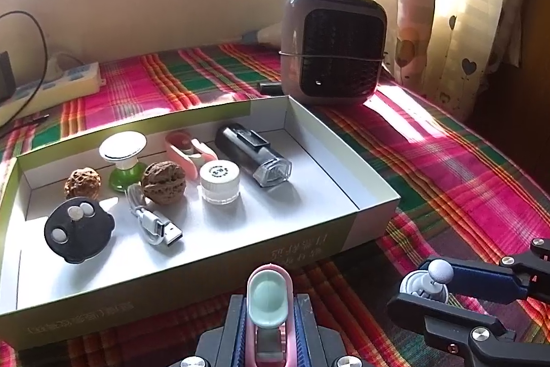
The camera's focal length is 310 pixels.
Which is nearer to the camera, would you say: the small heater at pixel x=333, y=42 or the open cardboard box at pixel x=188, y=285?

the open cardboard box

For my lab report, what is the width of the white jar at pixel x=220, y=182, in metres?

0.026 metres

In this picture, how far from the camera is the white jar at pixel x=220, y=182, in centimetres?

19.7 centimetres

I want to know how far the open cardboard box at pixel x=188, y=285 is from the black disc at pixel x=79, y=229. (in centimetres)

8.2 centimetres

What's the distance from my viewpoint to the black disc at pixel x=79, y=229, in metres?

0.162 metres

